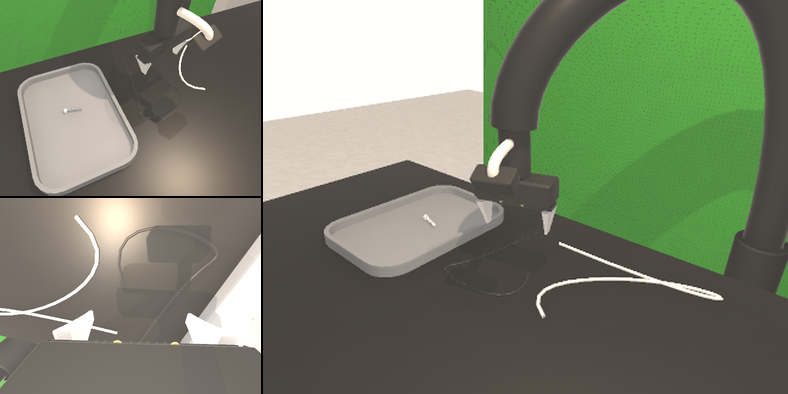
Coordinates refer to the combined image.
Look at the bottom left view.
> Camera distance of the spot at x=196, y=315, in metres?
0.202 m
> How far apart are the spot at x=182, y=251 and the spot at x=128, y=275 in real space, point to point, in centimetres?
8.0 cm
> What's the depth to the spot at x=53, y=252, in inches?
6.6 in
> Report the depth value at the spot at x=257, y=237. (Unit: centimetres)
14.2 cm
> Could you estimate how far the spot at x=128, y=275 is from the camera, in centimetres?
17.6 cm
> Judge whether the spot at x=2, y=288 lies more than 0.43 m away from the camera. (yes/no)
no
